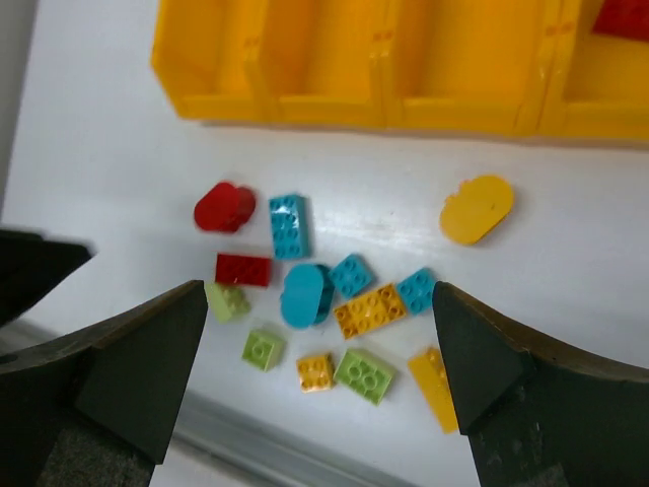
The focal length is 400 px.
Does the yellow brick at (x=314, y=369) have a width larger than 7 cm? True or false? False
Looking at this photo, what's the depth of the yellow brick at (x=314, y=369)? 14.7 in from the camera.
